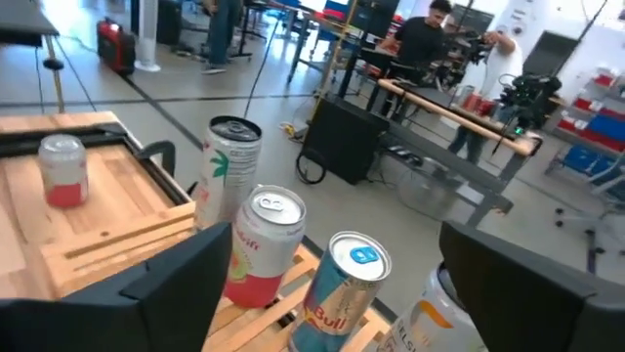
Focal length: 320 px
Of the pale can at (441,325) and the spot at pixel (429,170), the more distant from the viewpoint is the spot at pixel (429,170).
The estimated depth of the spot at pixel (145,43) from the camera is 3.36 meters.
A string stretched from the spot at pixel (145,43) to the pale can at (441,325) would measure 3.97 meters.
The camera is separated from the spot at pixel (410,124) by 3.06 meters.
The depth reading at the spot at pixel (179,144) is 2.45 meters.
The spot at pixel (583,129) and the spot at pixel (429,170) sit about 3.31 meters from each other.
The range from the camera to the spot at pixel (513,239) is 2.78 meters.
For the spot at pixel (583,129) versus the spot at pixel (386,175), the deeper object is the spot at pixel (583,129).
